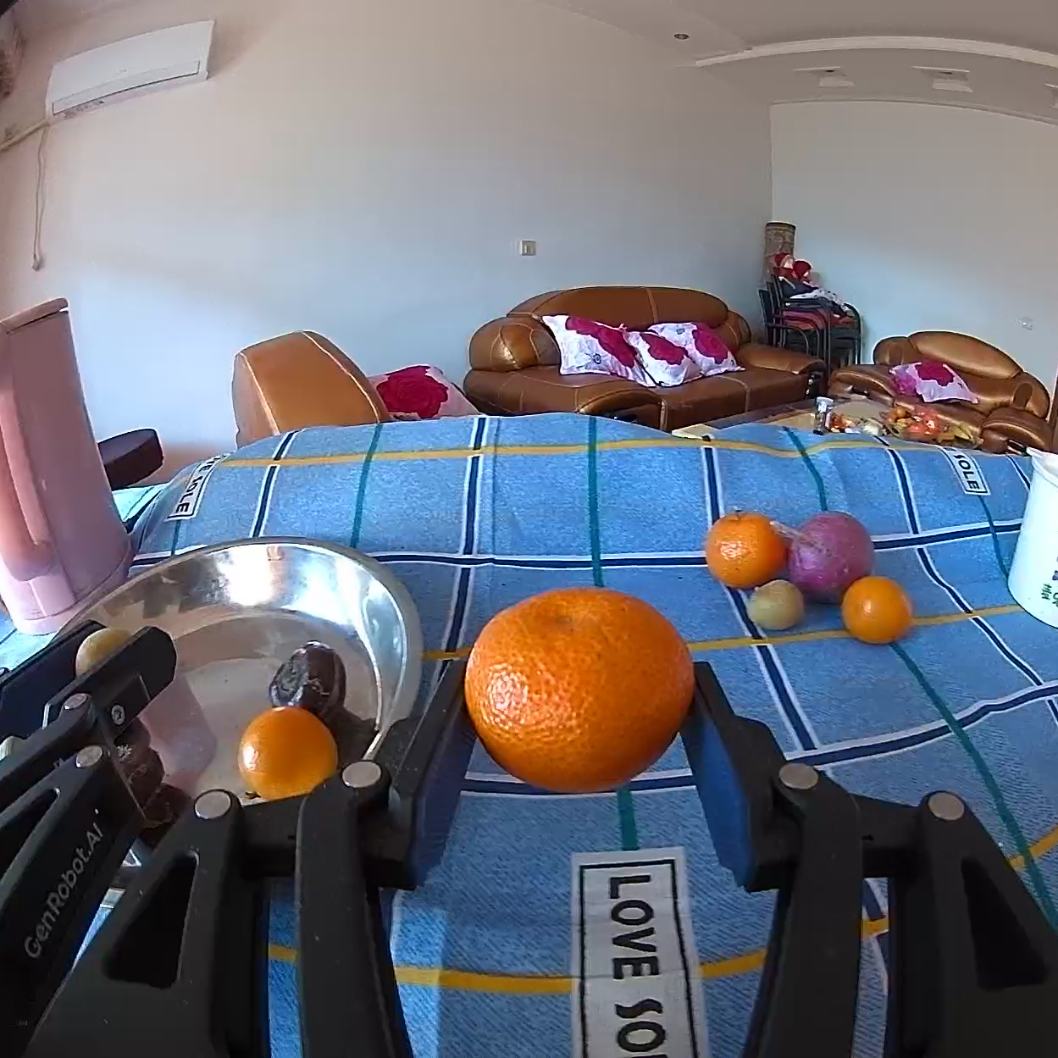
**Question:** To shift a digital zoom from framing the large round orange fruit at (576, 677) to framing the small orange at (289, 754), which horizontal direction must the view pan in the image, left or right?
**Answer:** left

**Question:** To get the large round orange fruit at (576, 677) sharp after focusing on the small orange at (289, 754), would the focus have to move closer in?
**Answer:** yes

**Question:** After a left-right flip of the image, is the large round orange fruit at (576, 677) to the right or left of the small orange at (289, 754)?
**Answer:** left

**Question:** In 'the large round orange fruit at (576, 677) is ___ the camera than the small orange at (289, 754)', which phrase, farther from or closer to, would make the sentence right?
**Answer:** closer to

